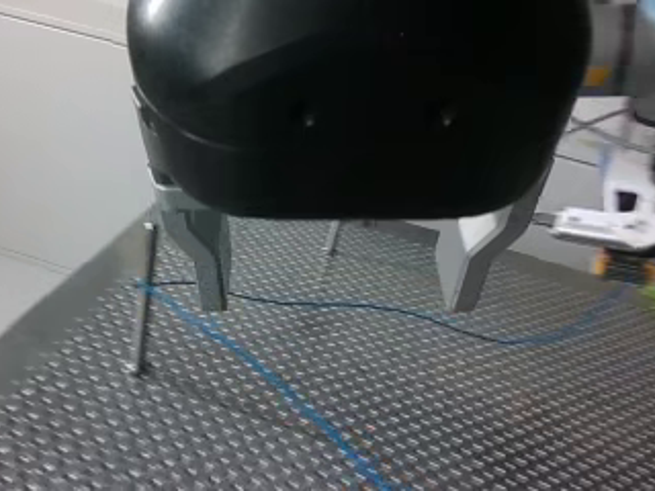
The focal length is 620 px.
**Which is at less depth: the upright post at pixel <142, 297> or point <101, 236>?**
The upright post at pixel <142, 297>.

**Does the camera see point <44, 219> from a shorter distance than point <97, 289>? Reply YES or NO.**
NO.

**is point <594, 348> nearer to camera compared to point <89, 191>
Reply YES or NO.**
YES.

